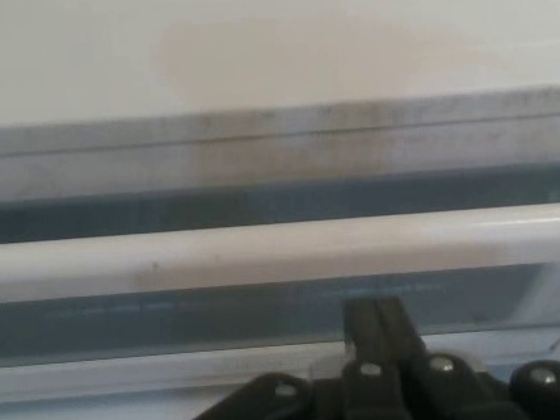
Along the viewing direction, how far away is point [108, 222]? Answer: 13.2 inches
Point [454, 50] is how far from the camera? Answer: 12.0 inches
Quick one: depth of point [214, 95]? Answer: 11.5 inches
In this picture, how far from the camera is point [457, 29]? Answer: 12.2 inches
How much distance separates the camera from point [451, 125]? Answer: 12.1 inches
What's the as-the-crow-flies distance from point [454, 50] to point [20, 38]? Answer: 6.6 inches
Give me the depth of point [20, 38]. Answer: 12.1 inches
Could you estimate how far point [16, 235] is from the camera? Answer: 13.2 inches
